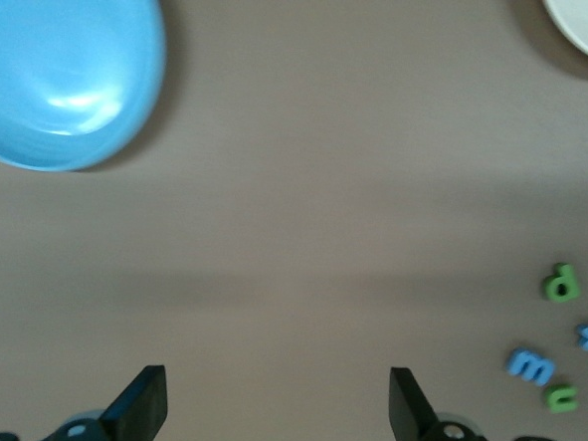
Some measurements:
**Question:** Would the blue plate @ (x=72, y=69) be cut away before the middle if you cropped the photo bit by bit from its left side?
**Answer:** yes

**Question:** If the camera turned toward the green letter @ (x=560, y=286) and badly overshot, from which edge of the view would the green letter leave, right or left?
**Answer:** left

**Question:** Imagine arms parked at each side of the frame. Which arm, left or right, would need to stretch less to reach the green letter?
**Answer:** right

